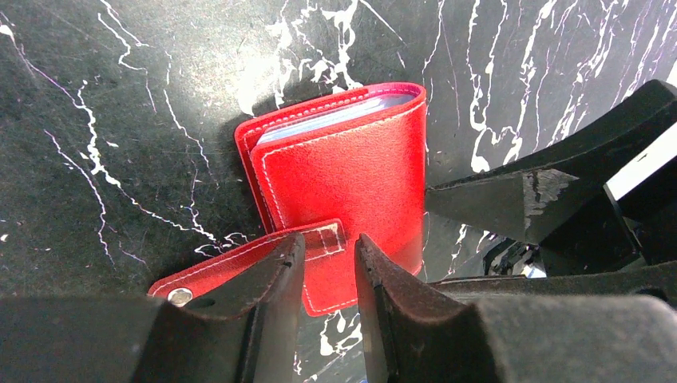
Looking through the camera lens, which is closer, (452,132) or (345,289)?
(345,289)

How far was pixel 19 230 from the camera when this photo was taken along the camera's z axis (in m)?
0.10

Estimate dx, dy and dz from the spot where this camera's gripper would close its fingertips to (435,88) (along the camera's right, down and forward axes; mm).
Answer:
(58, -75, 36)

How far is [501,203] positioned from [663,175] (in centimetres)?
6.7

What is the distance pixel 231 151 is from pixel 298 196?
0.101ft

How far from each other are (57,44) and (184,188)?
2.22 inches

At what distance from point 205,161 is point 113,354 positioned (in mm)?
106

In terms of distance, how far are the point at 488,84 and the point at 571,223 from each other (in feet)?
0.31

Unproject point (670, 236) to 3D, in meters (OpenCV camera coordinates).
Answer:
(0.134, 0.017, 0.136)

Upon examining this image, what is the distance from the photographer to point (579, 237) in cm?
17.8

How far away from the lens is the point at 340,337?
0.24 metres

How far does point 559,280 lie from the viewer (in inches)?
5.07

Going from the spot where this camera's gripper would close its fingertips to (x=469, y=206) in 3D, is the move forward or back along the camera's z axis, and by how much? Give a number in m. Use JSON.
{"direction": "forward", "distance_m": 0.045}

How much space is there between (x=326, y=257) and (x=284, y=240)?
3.4 cm

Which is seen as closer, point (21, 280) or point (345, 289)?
point (21, 280)

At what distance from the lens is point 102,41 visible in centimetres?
9.6

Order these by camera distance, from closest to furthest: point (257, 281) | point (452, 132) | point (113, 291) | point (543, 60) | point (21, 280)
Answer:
point (257, 281)
point (21, 280)
point (113, 291)
point (452, 132)
point (543, 60)

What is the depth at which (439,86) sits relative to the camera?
186mm

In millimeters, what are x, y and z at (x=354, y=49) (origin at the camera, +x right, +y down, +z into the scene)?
(9, -61, 144)

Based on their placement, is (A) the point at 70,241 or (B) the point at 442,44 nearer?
(A) the point at 70,241

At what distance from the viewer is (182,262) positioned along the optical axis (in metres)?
0.14

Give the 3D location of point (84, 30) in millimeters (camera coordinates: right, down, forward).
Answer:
(-67, -45, 92)

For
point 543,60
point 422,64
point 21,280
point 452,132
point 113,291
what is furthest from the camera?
point 543,60

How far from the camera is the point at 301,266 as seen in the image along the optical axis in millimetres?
138

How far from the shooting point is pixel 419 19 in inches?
6.22

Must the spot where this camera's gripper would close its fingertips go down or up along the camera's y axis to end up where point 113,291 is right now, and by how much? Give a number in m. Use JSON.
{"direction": "down", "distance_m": 0.019}

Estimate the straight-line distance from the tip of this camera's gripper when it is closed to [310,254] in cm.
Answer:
1.2
